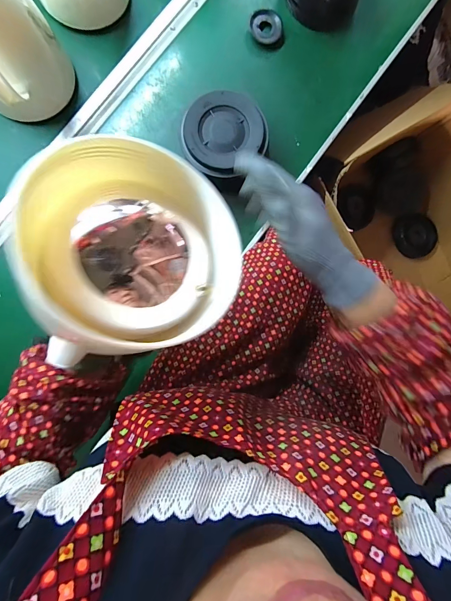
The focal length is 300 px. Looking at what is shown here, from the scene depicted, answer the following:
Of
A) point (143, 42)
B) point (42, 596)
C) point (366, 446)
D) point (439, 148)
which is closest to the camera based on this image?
point (42, 596)

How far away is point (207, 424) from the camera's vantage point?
28.5 centimetres

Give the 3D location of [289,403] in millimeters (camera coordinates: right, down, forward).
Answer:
(98, 156, 460)

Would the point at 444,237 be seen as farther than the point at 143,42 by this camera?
Yes

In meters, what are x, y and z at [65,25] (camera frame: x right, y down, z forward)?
(-0.264, -0.456, 0.484)

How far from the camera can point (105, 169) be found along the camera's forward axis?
213 millimetres

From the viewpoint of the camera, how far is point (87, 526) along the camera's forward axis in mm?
187

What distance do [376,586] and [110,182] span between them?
31.1 centimetres

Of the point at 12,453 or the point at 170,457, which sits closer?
the point at 170,457

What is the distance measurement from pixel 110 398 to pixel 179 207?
0.252 meters

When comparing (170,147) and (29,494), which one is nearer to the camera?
(29,494)

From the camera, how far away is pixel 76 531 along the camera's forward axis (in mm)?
184

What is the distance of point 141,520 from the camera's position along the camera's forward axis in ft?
0.702

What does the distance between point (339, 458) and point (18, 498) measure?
0.856ft

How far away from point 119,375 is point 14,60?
17.22 inches

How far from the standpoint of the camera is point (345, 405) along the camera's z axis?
18.47 inches

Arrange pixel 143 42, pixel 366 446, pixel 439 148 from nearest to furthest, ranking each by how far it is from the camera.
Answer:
pixel 366 446
pixel 143 42
pixel 439 148

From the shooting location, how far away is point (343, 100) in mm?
543

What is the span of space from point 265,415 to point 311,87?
0.587 metres

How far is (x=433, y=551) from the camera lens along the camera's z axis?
205 mm

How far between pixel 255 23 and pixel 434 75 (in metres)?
0.793

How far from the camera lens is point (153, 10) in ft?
1.687

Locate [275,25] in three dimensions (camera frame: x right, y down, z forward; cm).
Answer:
(9.1, -49.6, 50.9)
